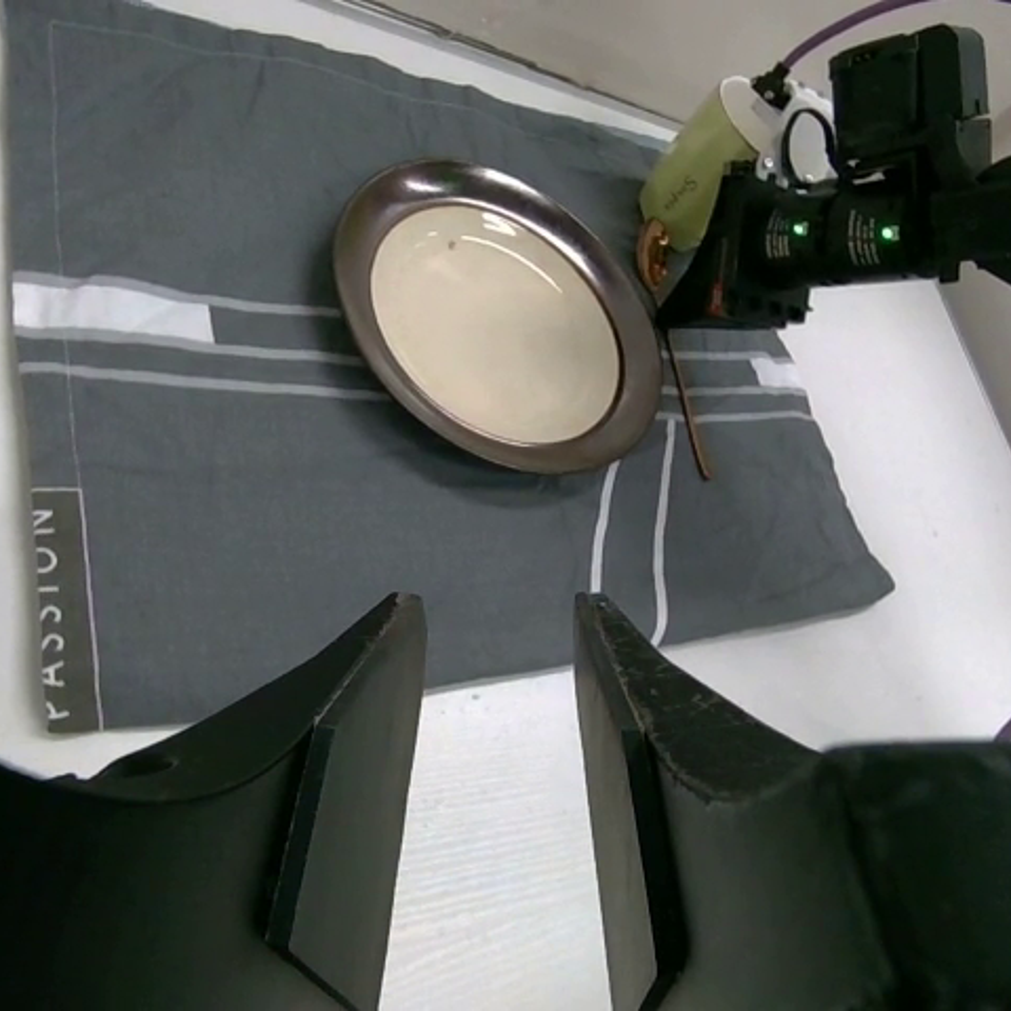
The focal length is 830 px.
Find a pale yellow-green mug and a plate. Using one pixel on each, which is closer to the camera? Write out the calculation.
Pale yellow-green mug: at (681, 188), depth ≈ 60.4 cm
Plate: at (493, 314), depth ≈ 51.4 cm
Comparison: 51.4 < 60.4
Closer to the camera: plate
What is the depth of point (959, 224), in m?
0.403
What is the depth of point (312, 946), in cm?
7.6
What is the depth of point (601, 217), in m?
0.609
